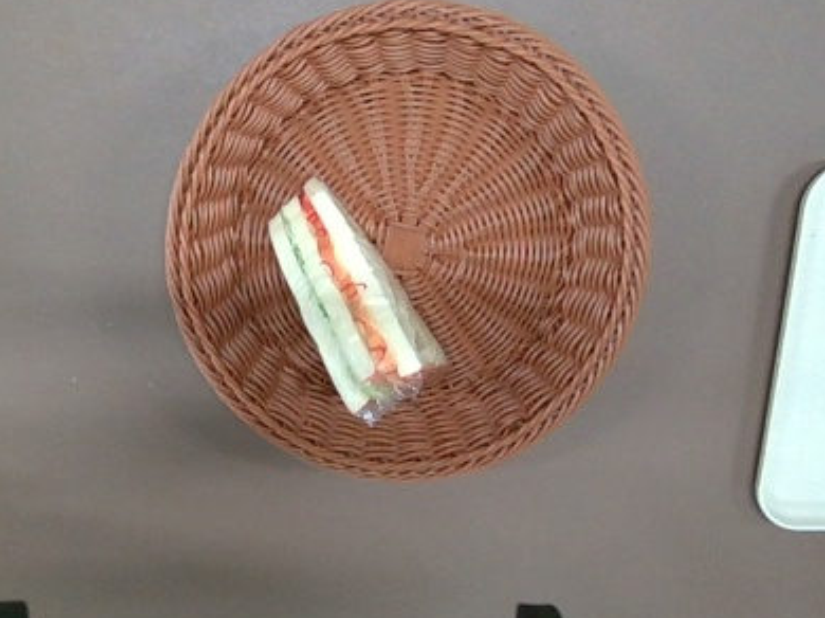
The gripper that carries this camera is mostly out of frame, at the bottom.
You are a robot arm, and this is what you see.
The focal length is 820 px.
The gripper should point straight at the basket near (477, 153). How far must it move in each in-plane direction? Translate 10.1 centimeters to the right and 11.8 centimeters up.
